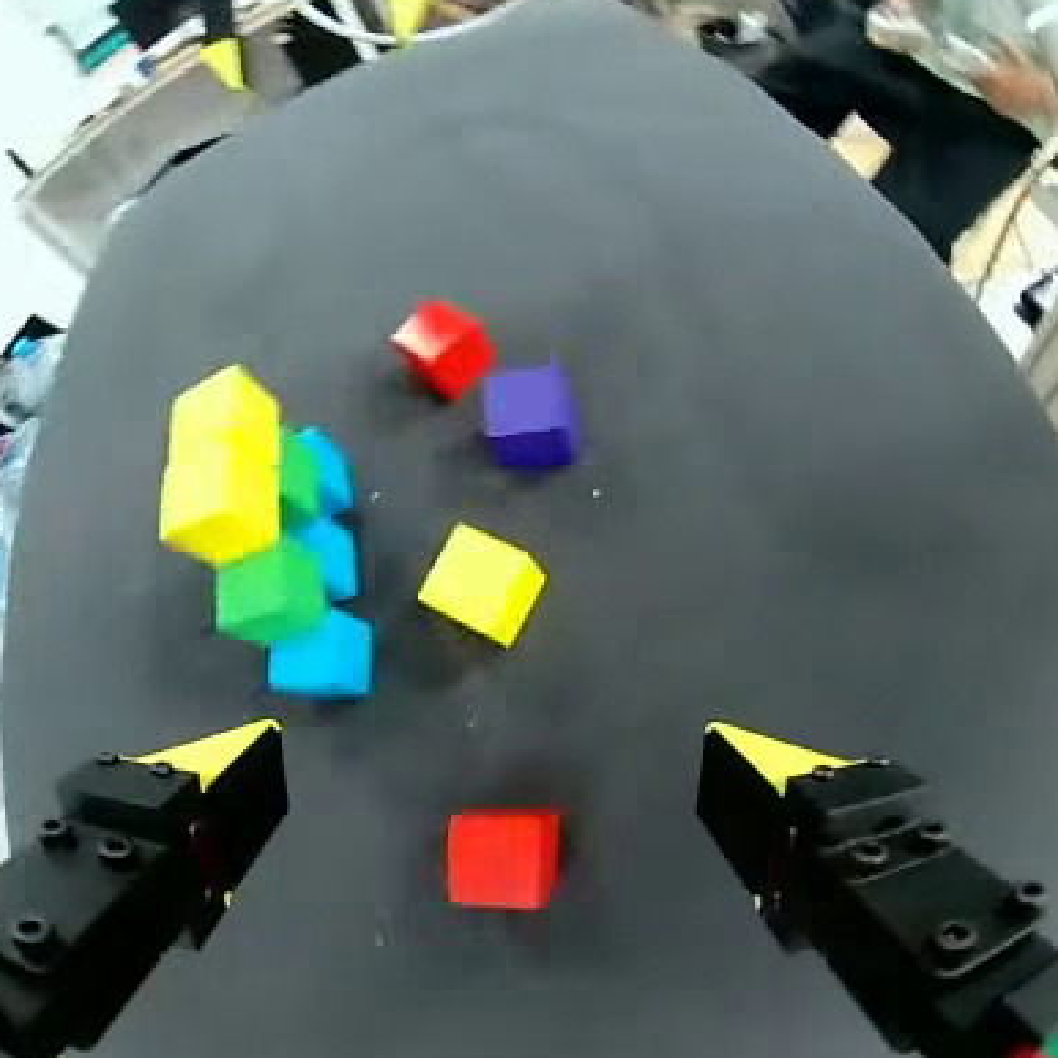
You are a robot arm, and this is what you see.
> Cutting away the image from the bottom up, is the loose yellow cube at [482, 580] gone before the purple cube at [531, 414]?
yes
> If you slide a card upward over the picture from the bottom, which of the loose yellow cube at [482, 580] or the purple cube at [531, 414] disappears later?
the purple cube
